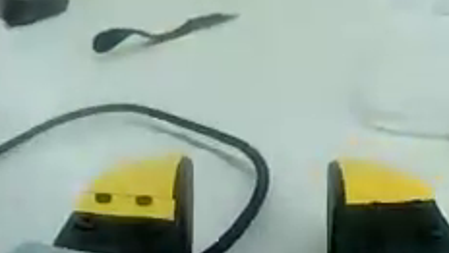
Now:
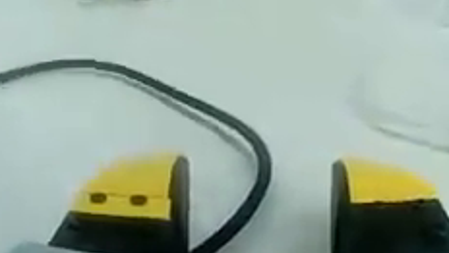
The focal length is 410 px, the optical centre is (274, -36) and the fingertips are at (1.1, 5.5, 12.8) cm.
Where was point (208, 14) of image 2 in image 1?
[217, 48]
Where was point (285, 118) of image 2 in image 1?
[287, 135]
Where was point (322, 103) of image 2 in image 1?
[319, 113]
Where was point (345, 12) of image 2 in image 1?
[344, 22]
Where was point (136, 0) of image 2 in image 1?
[149, 47]
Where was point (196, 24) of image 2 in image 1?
[206, 59]
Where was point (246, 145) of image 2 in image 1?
[246, 161]
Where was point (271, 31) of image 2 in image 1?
[273, 54]
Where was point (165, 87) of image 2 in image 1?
[172, 118]
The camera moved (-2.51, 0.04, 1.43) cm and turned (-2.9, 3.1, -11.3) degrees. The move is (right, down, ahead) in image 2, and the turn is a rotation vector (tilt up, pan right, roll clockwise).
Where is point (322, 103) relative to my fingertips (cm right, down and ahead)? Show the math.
In image 1: (319, 113)
Lens distortion: small
Without the rotation = (319, 113) rotated by (2.9, -3.1, 11.3) degrees = (269, 93)
Shift in x = 269 - 322 = -53 px
Pixels from centre = 269 - 274 = -5 px
Depth = (focal length * move right - pixels from centre * move ahead) / shift = (410 * (-2.51) - (-5) * 1.43) / (-53) = (-1029.1 - (-7.15)) / (-53) = -1021.95 / (-53) = 19.3 cm
Right of the camera ~ 2.3 cm
Down from the camera ~ 6.8 cm
From the fingertips = (right, down, depth) - fingertips = (2.3, 6.8, 19.3) - (1.1, 5.5, 12.8) = (1.2, 1.3, 6.5) cm
Is that point where the fingertips would close? no
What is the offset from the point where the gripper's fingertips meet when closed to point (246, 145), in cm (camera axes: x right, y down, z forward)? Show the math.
In image 1: (246, 161)
Lens distortion: too large to triangulate
Depth by eye ~ 15.2 cm
Right of the camera ~ -1.1 cm
Down from the camera ~ 7.3 cm
From the fingertips = (right, down, depth) - fingertips = (-1.1, 7.3, 15.2) - (1.1, 5.5, 12.8) = (-2.2, 1.8, 2.4) cm
Is that point where the fingertips would close? no
